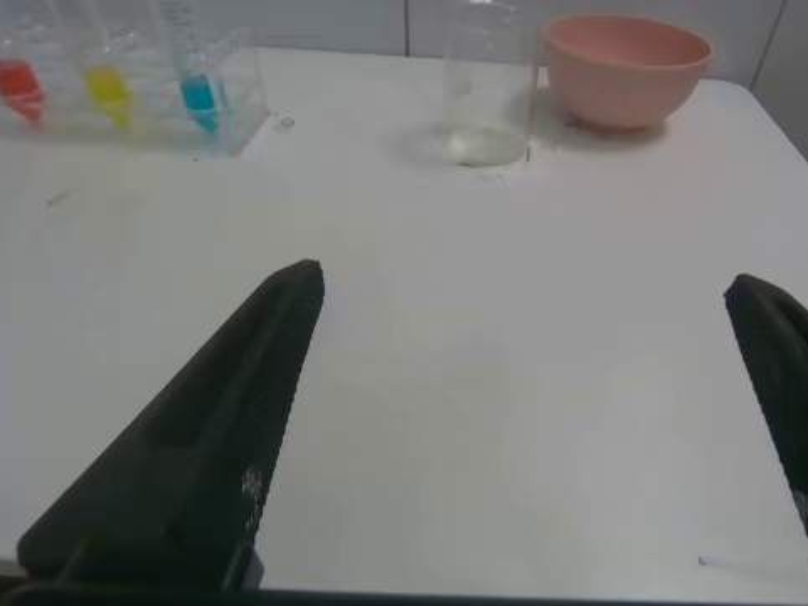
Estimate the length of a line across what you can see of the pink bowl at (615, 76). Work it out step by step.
Real size ≈ 12.5 cm
Edges: (549, 71), (702, 71)
Size in pixels = 702 − 549 = 153 px
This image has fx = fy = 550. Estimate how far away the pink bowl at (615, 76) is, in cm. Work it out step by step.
Distance = focal length × real size ÷ size in pixels = 550 × 12.5 ÷ 153 = 44.9 cm
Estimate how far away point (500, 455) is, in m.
0.248
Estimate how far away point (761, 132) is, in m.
0.527
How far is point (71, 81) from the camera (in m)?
0.430
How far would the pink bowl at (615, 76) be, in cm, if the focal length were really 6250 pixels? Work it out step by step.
Distance = focal length × real size ÷ size in pixels = 6250 × 12.5 ÷ 153 = 510.6 cm
